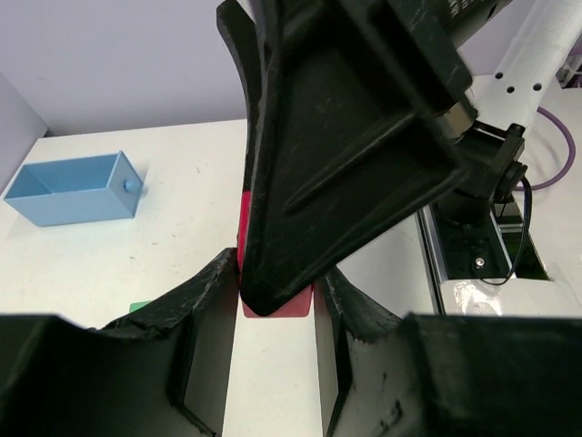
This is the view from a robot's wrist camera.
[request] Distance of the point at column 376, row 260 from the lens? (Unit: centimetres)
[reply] 46.0 cm
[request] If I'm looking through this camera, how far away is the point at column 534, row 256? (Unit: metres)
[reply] 0.442 m
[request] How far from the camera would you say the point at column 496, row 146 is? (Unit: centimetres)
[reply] 35.4 cm
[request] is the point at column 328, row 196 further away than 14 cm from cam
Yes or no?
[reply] no
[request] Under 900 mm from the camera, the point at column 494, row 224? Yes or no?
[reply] yes
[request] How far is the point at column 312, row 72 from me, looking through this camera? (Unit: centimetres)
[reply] 9.4 cm
